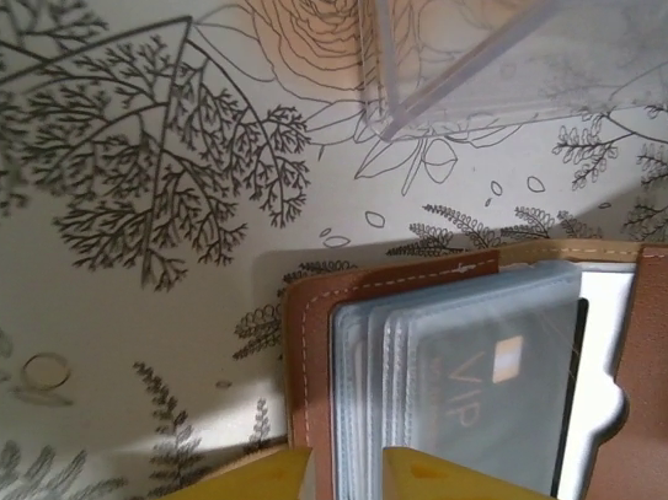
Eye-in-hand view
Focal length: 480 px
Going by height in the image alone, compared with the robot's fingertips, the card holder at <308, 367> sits higher.
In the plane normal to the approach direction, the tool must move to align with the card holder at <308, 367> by 9 millimetres to the left and 12 millimetres up.
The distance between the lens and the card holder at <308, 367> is 103 millimetres.
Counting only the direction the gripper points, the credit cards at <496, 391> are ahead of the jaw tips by 25 millimetres.
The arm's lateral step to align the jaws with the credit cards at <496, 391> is 36 millimetres to the right.
